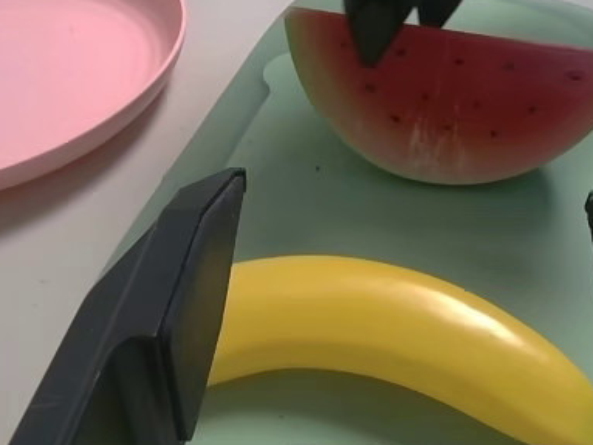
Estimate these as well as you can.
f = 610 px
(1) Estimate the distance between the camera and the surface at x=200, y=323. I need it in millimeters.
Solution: 99 millimetres.
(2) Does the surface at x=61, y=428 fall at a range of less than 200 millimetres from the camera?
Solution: Yep.
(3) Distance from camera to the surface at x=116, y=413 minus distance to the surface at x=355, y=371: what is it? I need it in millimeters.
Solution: -96 millimetres.
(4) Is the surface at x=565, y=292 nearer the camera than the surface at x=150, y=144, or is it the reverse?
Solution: The surface at x=565, y=292.
